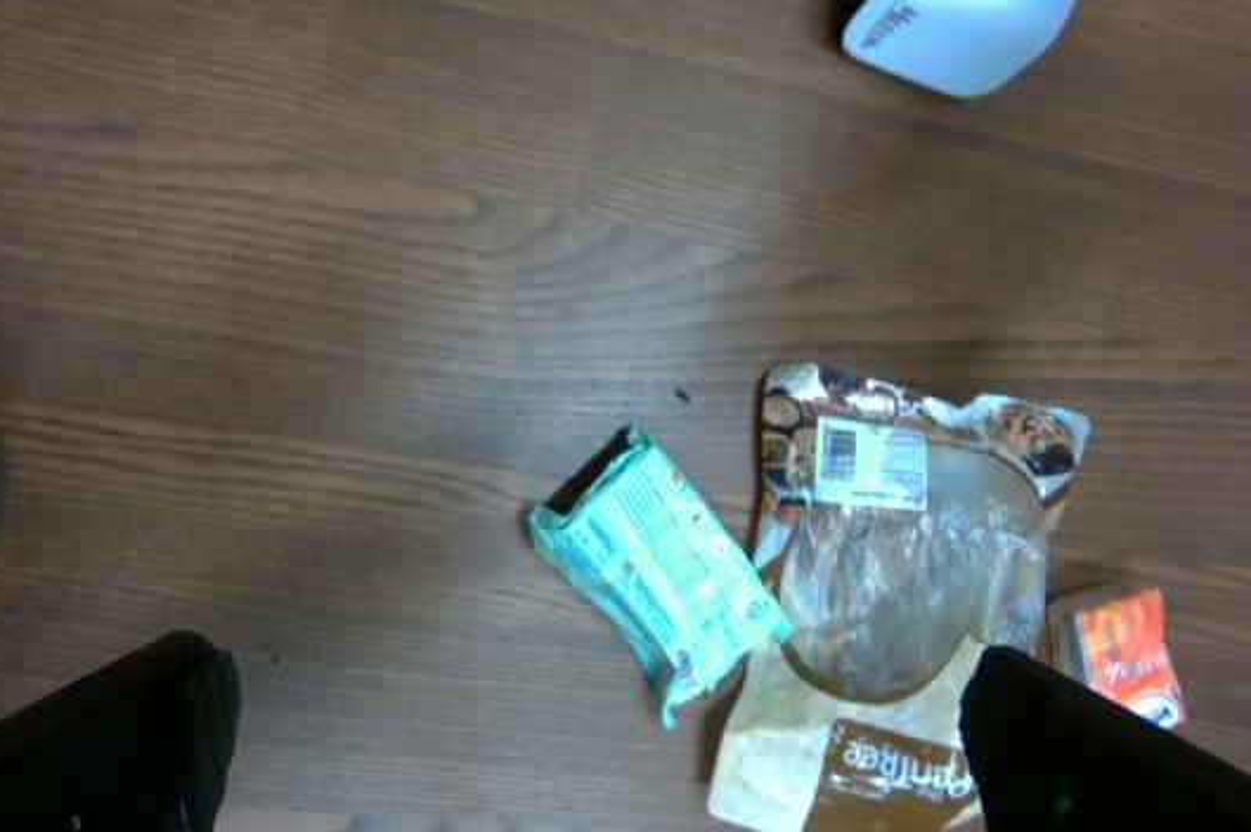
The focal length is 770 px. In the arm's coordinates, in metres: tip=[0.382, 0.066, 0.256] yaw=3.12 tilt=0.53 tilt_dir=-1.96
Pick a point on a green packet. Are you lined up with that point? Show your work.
Green packet: pixel (642, 549)
Where the gripper would land: (472, 500)
Error right in the picture ≈ 0.072 m
Error up in the picture ≈ -0.019 m
Picture right, in the arm's axes = (cos(yaw), sin(yaw)) = (cos(3.12), sin(3.12)) = (-1.000, 0.022)
Picture up, in the arm's axes = (-sin(yaw), cos(yaw)) = (-0.022, -1.000)
Move = error right × picture right + error up × picture up = 0.072 × (-1.000, 0.022) + (-0.019) × (-0.022, -1.000) = (-0.072, 0.021) m
New position = tip + move = (0.382, 0.066) + (-0.072, 0.021) = (0.310, 0.087) m
Distance to move = √((-0.072)² + 0.021²) = 0.075 m
Lined up (within 0.02 m)? 0.075 ≥ 0.02, so no
